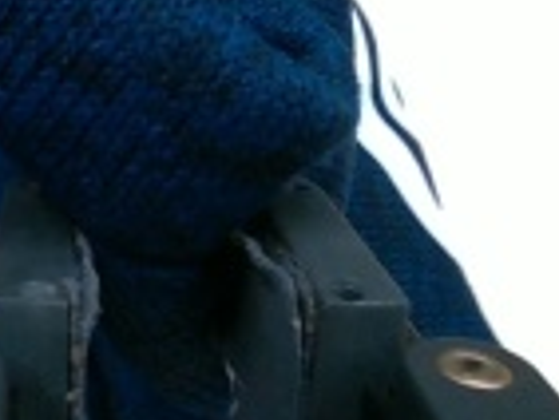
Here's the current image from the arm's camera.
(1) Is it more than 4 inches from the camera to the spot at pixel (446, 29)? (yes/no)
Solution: yes
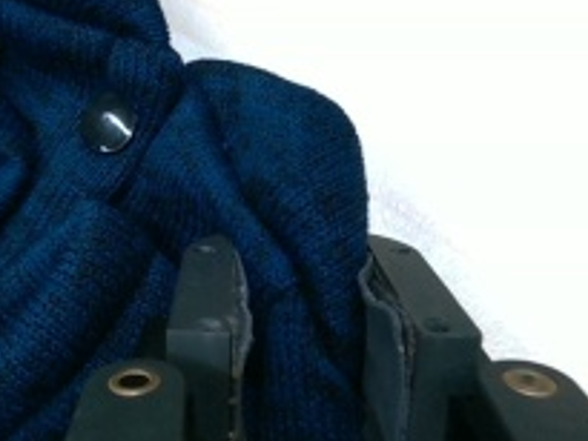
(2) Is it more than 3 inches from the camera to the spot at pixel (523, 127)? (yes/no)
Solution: yes
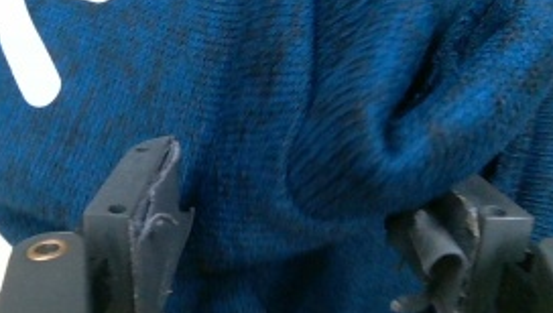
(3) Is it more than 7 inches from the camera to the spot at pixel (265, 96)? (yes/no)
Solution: no
